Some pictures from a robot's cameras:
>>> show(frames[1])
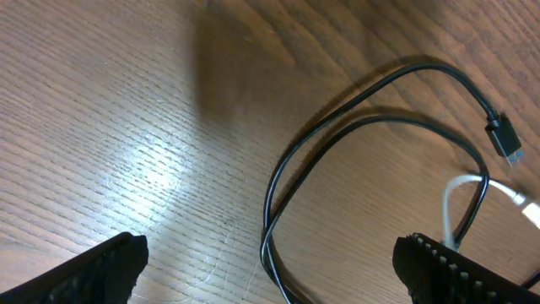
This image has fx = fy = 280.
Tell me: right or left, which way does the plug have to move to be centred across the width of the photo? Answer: Left
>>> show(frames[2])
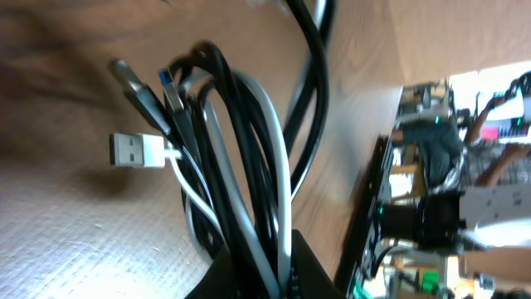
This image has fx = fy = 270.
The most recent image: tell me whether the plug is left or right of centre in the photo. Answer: Left
